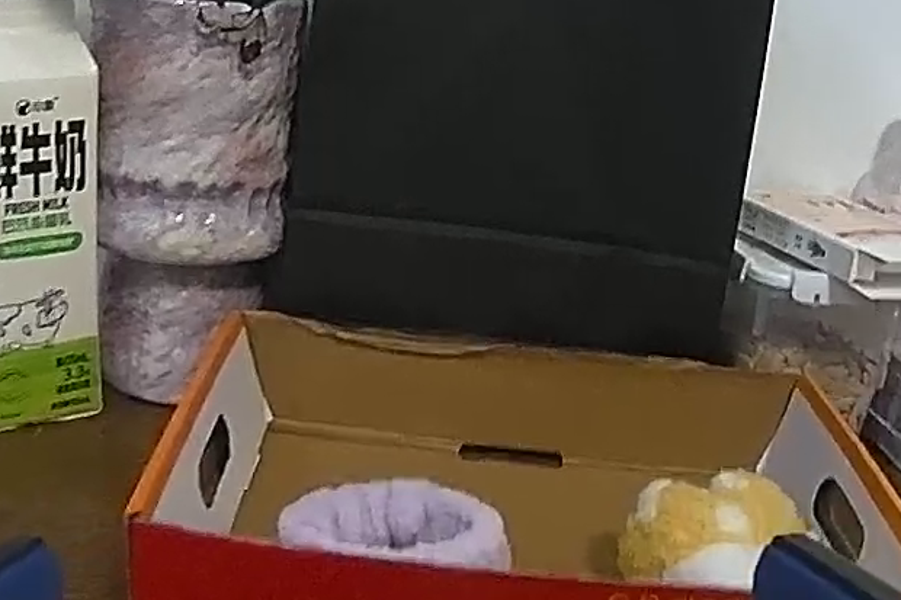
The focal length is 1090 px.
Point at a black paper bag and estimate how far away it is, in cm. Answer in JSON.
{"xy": [532, 67], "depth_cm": 57.5}
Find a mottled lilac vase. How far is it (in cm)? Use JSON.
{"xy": [194, 73], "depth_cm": 55.4}
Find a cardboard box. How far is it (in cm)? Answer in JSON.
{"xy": [289, 408], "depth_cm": 60.8}
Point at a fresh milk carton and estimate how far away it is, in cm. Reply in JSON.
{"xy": [16, 80], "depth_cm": 51.8}
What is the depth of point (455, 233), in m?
0.601
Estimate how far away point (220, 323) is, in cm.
61.7
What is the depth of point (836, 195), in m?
0.713
